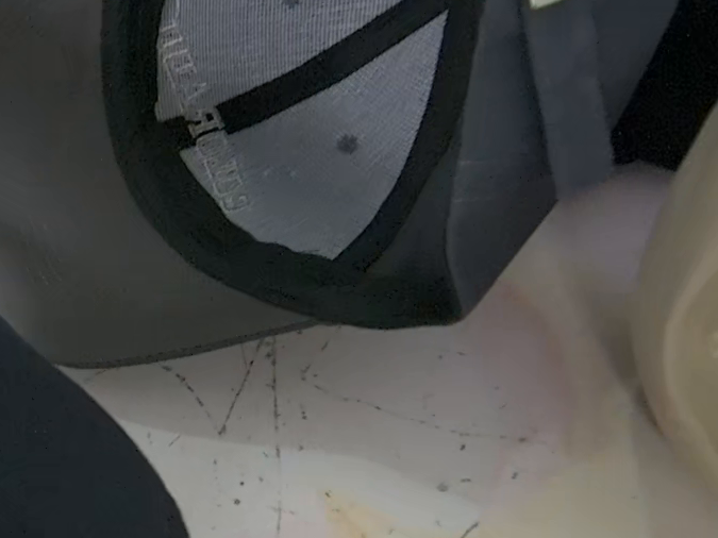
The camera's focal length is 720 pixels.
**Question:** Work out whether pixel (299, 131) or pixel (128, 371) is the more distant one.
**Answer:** pixel (299, 131)

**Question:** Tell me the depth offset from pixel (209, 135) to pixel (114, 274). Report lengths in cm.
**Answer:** -5.1 cm

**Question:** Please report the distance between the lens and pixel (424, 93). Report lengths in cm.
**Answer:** 33.8 cm

